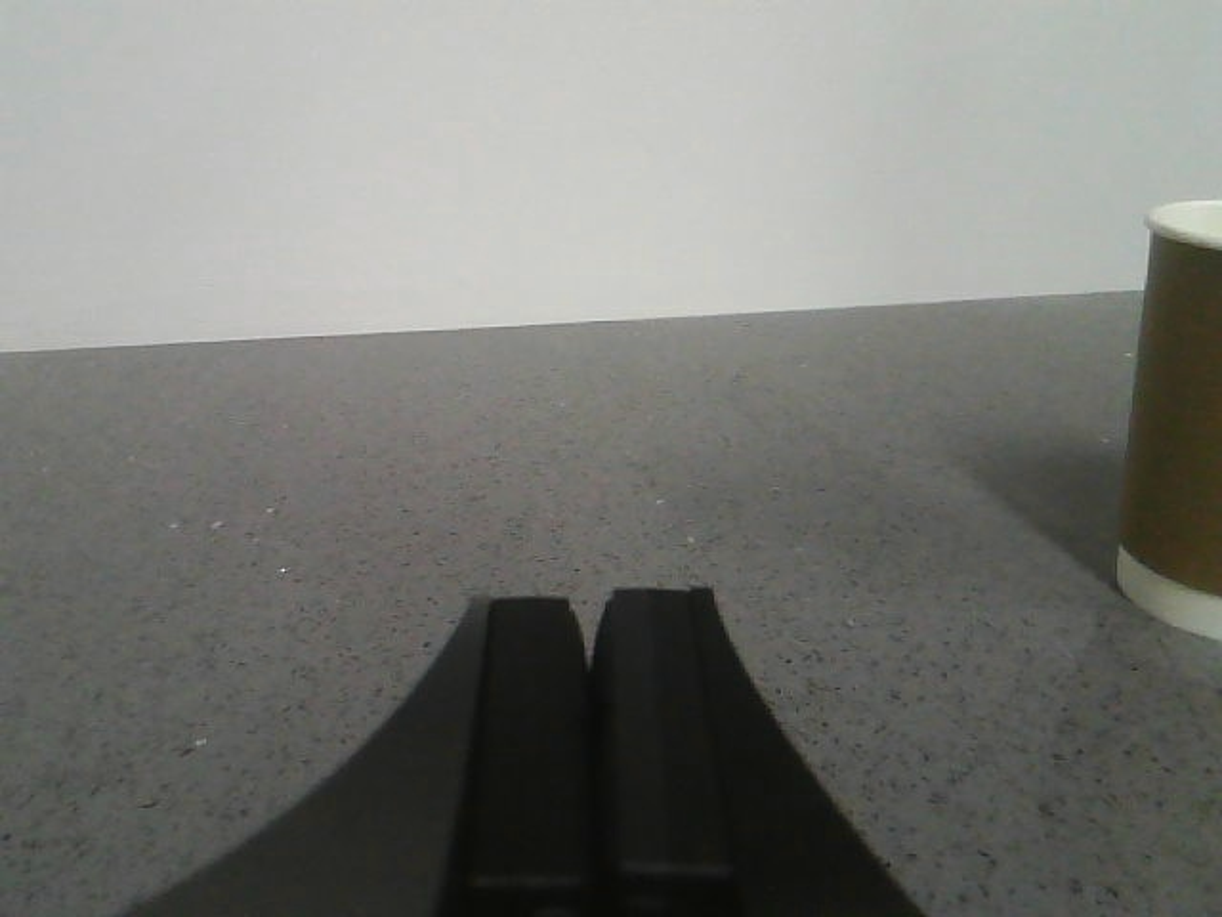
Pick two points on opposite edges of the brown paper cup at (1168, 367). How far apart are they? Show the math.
Actual size ≈ 14.1 cm
Opposite edges: (1168, 205), (1168, 623)
Size in the image = 623 - 205 = 418 px
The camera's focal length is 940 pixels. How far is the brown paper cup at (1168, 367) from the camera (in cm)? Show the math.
Distance from the camera = focal length * actual size / size in the image = 940 * 14.1 / 418 = 31.7 cm
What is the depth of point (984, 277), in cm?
69.5
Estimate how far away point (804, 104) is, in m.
0.629
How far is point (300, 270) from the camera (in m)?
0.620
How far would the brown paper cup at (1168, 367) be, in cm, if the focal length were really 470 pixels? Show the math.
Distance from the camera = focal length * actual size / size in the image = 470 * 14.1 / 418 = 15.9 cm
